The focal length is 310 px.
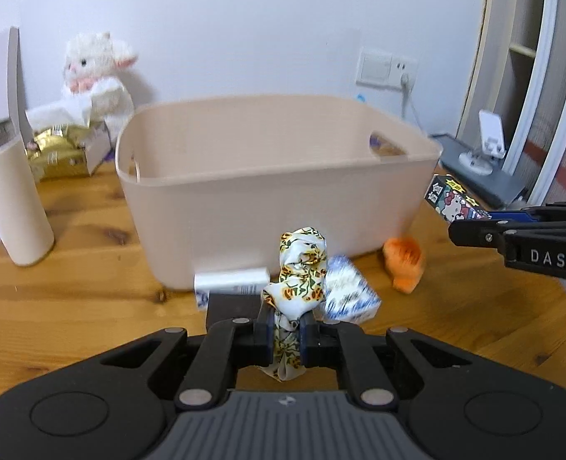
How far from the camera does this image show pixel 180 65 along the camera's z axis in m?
0.552

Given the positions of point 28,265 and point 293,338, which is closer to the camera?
point 293,338

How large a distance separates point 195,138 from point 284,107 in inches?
4.66

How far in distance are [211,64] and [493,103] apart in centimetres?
82.7

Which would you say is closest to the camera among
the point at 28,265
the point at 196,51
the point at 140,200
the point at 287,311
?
the point at 287,311

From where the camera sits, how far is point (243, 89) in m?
0.623

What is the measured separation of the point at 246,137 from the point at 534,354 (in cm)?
41.8

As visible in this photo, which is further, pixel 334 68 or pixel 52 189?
pixel 334 68

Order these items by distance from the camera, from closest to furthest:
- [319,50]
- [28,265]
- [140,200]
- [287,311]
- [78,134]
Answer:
[287,311] → [140,200] → [28,265] → [78,134] → [319,50]

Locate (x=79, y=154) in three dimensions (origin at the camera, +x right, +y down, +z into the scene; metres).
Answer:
(-0.309, -0.115, 0.388)

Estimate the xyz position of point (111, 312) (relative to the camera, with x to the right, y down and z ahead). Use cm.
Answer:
(-14.9, 7.1, 23.3)

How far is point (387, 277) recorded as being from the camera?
11.55 inches

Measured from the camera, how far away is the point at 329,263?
0.273 meters

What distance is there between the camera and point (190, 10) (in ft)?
1.590

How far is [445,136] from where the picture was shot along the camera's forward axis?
78.5cm

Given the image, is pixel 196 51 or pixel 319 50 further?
pixel 319 50

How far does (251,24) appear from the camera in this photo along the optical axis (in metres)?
0.536

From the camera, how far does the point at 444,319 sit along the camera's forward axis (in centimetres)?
25.5

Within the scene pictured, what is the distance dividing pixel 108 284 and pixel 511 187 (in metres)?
0.821

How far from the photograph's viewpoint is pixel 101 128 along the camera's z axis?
438 mm

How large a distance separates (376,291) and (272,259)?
0.345 ft

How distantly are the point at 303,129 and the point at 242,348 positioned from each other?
1.166 feet

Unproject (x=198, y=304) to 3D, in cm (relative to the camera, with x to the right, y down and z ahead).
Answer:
(-6.8, 6.0, 24.1)
